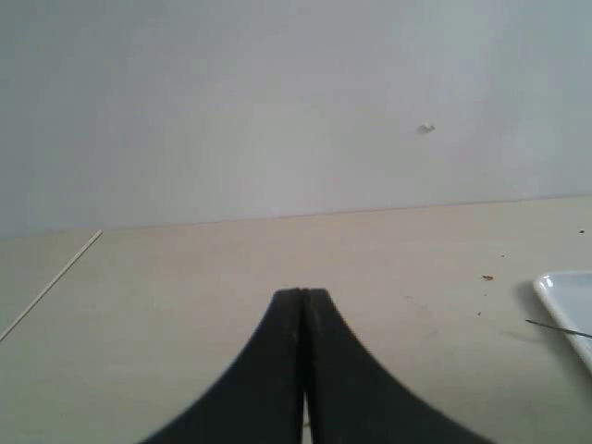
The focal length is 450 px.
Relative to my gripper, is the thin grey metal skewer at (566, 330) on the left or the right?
The thin grey metal skewer at (566, 330)? right.

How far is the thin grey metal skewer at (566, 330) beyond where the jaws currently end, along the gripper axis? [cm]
Close to 24.7cm.

